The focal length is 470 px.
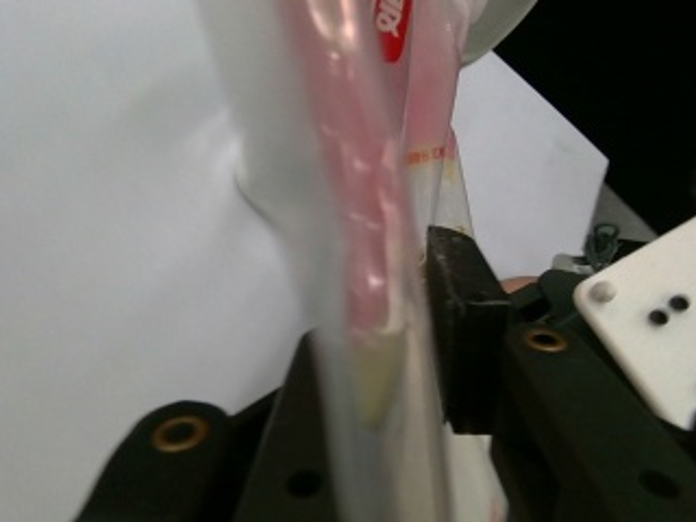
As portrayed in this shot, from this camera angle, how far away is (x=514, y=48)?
1.194 metres

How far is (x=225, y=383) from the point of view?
24.4cm

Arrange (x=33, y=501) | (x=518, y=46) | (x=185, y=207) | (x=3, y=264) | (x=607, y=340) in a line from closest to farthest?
(x=607, y=340) → (x=33, y=501) → (x=3, y=264) → (x=185, y=207) → (x=518, y=46)

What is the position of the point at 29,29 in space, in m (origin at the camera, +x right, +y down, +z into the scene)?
(-0.179, -0.130, 0.269)

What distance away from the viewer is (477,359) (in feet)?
0.253

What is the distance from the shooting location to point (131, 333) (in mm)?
234

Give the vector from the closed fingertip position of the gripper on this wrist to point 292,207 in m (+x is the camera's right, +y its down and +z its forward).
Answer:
(-0.048, -0.035, 0.186)

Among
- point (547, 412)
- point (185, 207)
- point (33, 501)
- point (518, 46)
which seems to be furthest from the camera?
point (518, 46)

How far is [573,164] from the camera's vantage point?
45.1 centimetres

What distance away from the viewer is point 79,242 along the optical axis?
239 millimetres

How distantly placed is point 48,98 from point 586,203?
428mm

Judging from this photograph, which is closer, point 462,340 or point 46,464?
point 462,340

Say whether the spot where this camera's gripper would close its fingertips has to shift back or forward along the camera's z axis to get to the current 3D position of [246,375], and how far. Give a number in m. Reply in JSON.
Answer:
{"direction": "forward", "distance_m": 0.139}

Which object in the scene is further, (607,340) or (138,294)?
(138,294)

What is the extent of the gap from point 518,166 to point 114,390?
13.90 inches

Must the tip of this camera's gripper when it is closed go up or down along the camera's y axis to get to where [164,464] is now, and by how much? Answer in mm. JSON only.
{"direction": "down", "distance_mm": 21}

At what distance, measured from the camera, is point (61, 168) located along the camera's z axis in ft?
0.815

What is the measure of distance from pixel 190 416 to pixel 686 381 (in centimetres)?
11.8

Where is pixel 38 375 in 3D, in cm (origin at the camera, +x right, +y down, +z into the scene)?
(-13.7, 5.0, 21.1)

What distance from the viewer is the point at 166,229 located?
260mm

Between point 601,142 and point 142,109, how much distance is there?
129.9 centimetres

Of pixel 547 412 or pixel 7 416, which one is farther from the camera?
pixel 7 416

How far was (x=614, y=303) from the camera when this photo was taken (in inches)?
4.70

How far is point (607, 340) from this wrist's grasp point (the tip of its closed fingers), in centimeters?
5.7

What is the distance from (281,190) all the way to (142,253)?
91 mm

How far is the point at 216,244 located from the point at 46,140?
0.101 m

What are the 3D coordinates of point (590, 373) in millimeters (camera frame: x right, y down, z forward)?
(34, 16, 66)
